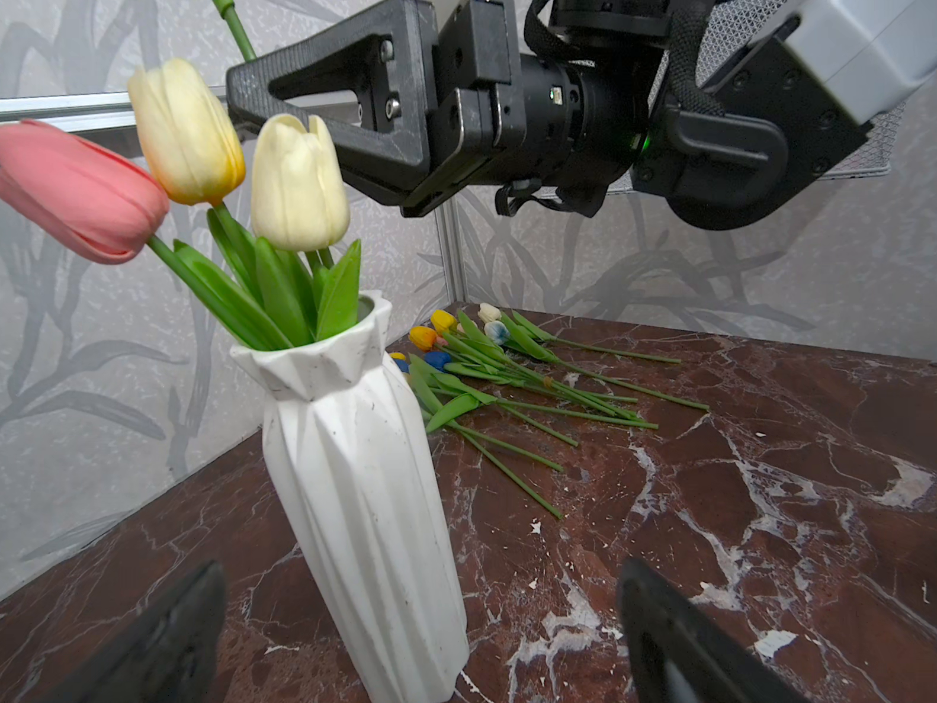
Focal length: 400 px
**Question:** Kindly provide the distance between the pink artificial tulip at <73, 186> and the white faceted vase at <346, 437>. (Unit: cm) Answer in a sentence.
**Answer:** As the crow flies, the pink artificial tulip at <73, 186> to the white faceted vase at <346, 437> is 12.0 cm.

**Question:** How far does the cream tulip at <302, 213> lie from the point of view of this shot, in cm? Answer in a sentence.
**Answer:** As far as I can tell, the cream tulip at <302, 213> is 14.2 cm from the camera.

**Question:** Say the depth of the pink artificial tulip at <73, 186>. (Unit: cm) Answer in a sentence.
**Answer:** Relative to the camera, the pink artificial tulip at <73, 186> sits at a depth of 12.3 cm.

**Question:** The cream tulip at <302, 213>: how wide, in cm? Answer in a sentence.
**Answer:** The real-world width of the cream tulip at <302, 213> is close to 3.1 cm.

